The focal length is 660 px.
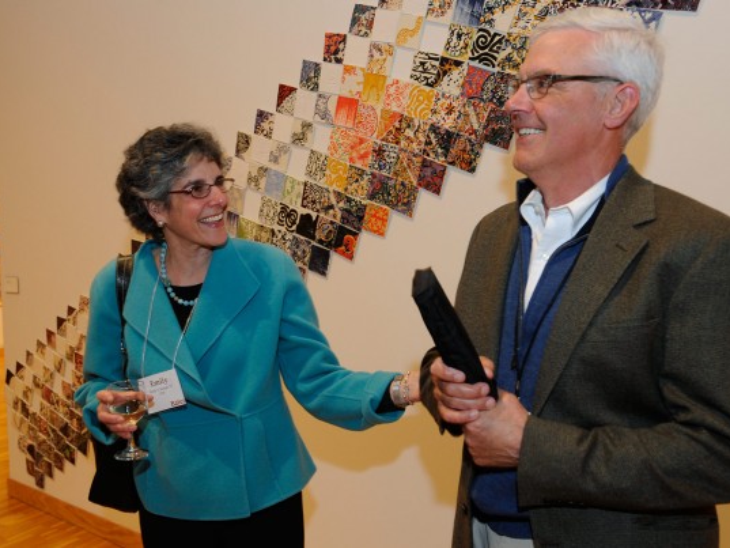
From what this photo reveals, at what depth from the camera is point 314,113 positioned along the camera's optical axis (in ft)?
8.79

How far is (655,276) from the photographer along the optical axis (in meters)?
1.15

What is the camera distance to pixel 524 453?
1.19 m

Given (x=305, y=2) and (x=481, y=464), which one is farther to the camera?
(x=305, y=2)

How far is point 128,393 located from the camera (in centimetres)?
175

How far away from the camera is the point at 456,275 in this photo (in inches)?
93.7

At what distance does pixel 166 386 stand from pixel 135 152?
670mm

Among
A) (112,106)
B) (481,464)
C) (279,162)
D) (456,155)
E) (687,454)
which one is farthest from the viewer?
(112,106)

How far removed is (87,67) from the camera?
132 inches

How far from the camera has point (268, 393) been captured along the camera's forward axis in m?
1.93

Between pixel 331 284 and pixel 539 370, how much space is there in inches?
60.4

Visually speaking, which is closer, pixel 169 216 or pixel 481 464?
pixel 481 464

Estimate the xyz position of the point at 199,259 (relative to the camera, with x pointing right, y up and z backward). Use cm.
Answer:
(-49, 4, -198)

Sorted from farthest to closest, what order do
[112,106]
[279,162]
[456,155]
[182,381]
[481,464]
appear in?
[112,106] → [279,162] → [456,155] → [182,381] → [481,464]

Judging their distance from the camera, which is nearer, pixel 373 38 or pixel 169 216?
pixel 169 216

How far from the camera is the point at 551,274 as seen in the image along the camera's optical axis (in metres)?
1.34

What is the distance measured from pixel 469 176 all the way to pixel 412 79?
1.37 feet

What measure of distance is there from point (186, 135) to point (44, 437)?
106 inches

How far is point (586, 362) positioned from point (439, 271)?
124 cm

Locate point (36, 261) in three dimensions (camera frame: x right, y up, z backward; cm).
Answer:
(-183, 7, -373)

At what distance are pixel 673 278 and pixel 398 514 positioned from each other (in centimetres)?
182

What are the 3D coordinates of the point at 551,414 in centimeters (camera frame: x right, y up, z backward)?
(36, -27, -127)

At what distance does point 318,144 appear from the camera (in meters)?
2.70
